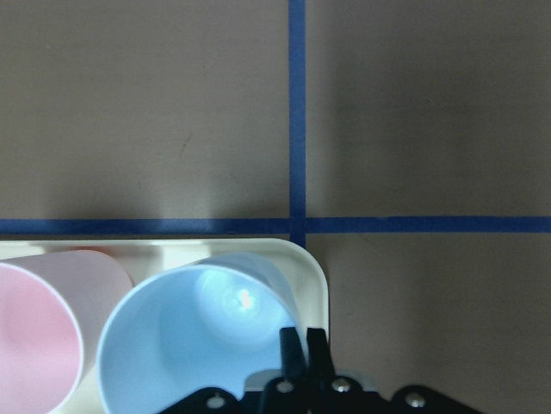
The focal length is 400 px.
Q: what's the real distance pixel (346, 279) to pixel (472, 290)
[millimetres]
A: 78 mm
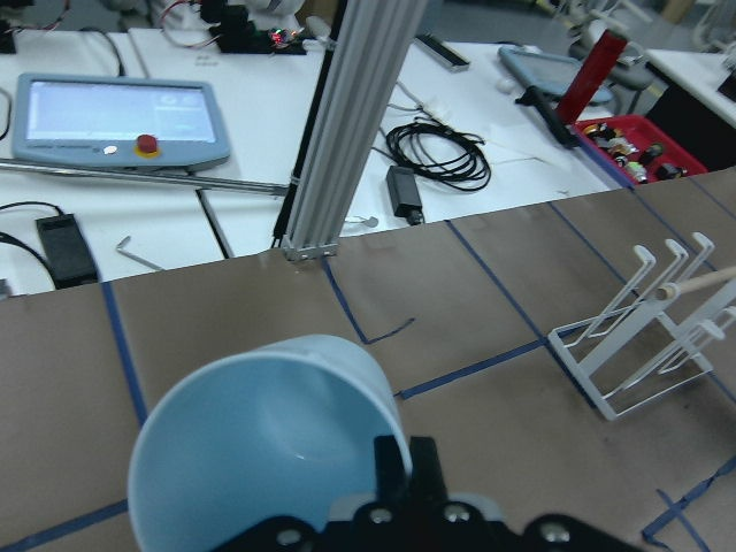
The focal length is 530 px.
Q: what's the real distance pixel (712, 190) to pixel (589, 151)
[millimetres]
A: 274 mm
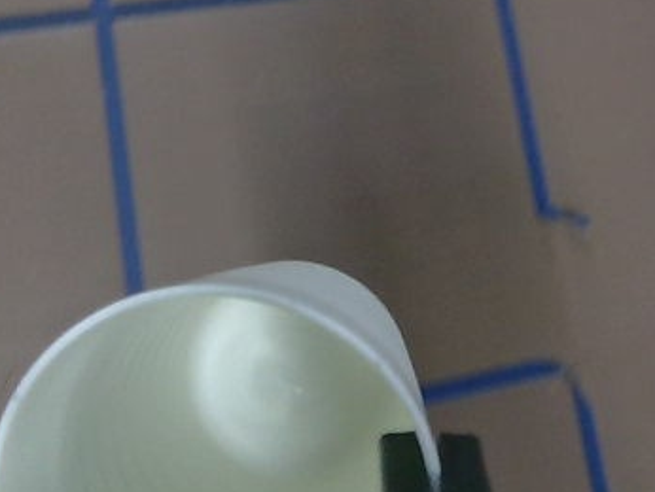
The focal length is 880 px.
Q: what's the real distance pixel (258, 106) to pixel (123, 315)
[millimetres]
A: 323 mm
